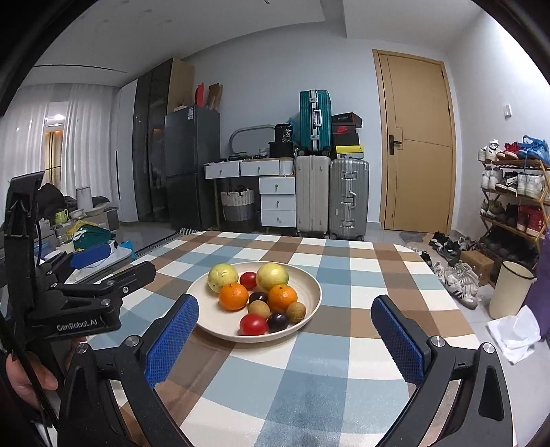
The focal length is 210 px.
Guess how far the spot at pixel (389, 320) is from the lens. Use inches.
~3.3 inches
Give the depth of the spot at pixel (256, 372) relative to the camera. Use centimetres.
~18.7 centimetres
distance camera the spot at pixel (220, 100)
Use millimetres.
~2214 millimetres
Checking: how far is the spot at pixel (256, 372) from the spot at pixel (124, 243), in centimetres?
~139.4 centimetres
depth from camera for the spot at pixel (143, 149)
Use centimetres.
~225.6 centimetres
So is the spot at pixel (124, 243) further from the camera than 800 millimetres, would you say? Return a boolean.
true
